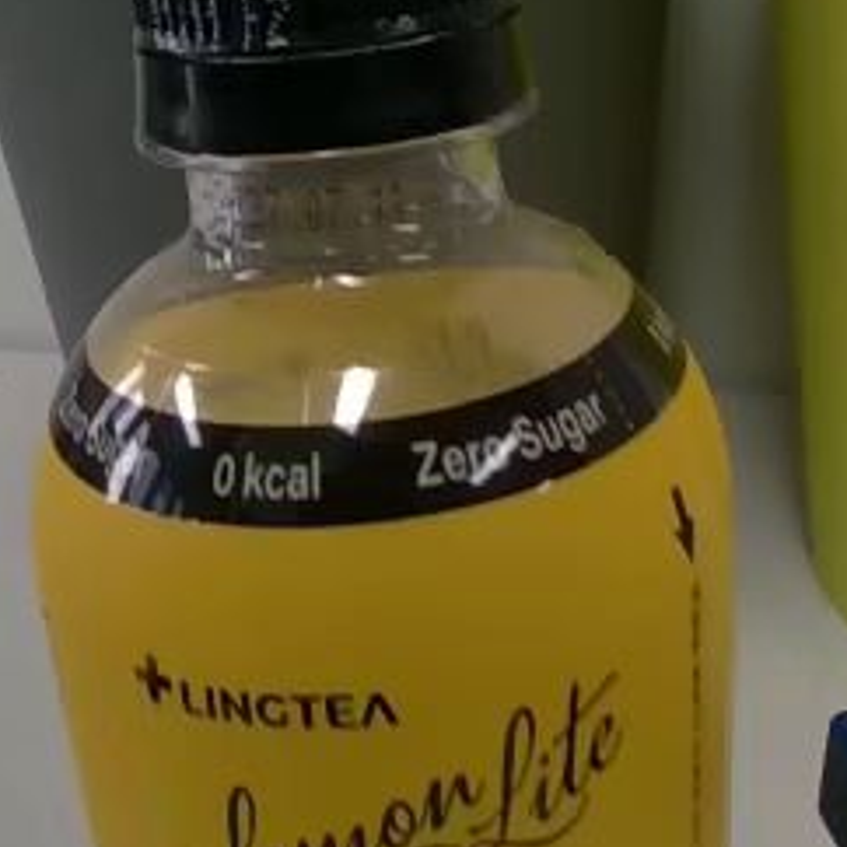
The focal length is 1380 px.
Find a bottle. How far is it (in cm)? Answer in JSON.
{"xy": [390, 824], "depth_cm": 10.3}
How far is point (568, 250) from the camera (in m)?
0.114
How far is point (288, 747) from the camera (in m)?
0.101
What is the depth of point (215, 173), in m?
0.108
